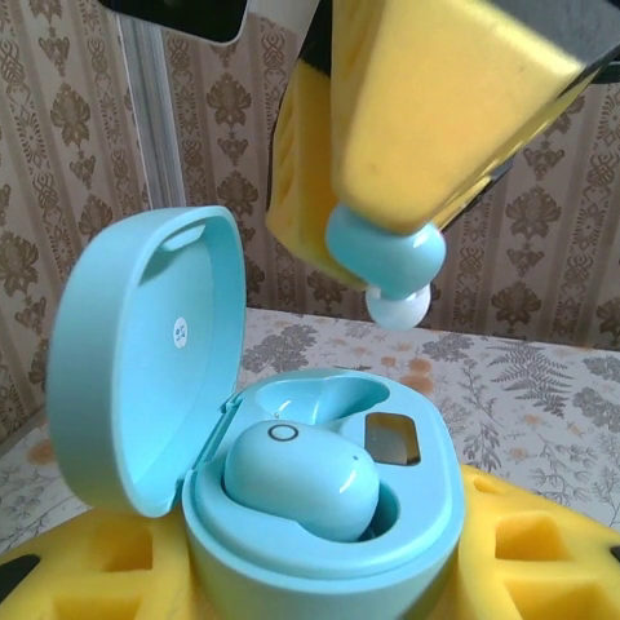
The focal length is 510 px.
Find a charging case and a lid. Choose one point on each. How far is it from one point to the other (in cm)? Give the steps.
Charging case: at (146, 413), depth: about 8.8 cm
Lid: at (146, 341), depth: about 8.9 cm
Offset across the image: about 1.3 cm
Depth offset = 8.9 - 8.8 = 0.1 cm
Straight-line distance = sqrt(offset across the image^2 + depth offset^2) = sqrt(1.3^2 + 0.1^2) = 1.3 cm
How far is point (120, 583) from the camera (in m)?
0.065
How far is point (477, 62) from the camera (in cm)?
7.5
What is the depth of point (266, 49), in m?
0.658
